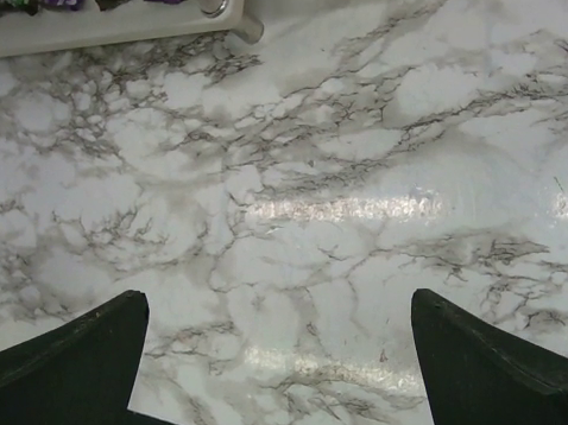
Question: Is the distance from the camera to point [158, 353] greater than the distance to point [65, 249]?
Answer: no

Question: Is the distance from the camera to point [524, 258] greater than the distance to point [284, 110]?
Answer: no

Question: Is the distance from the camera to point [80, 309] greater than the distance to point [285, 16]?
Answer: yes

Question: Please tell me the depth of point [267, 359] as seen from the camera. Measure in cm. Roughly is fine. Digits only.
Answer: 44

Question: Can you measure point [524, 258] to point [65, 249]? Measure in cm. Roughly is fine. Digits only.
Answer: 51

